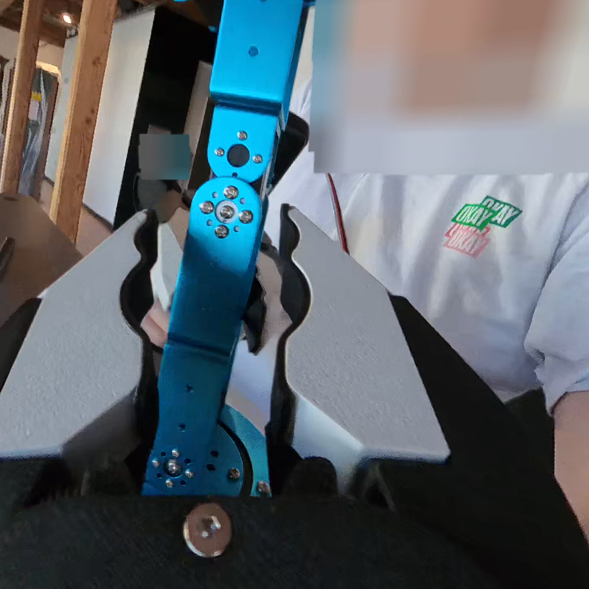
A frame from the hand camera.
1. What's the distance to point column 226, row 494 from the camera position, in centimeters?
16.3 centimeters
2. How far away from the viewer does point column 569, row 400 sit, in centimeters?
30.3 centimeters
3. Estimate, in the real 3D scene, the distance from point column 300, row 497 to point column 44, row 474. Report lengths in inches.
1.5 inches
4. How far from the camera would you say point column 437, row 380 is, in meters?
0.082 meters
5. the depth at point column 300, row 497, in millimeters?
61 millimeters
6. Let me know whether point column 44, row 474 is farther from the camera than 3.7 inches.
no
